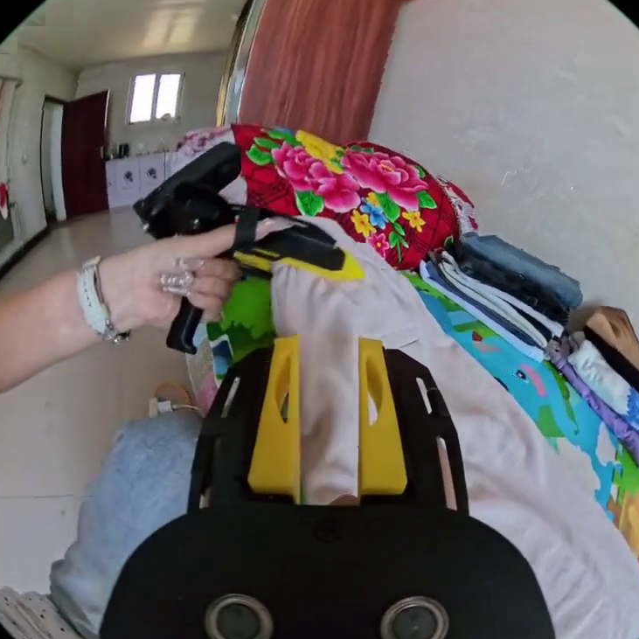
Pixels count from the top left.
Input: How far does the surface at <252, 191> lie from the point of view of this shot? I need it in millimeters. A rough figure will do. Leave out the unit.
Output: 540
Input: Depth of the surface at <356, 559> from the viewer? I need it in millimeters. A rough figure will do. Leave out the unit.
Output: 35
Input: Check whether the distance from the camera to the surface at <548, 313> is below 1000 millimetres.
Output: Yes.
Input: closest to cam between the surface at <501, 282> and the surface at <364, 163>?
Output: surface at <501, 282>
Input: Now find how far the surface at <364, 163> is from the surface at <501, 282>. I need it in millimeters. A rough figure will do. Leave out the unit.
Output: 647
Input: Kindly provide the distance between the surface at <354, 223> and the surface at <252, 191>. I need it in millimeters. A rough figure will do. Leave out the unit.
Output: 282
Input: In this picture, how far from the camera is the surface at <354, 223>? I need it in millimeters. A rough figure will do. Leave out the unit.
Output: 650
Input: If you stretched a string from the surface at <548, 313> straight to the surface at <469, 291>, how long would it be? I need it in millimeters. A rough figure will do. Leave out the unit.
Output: 240
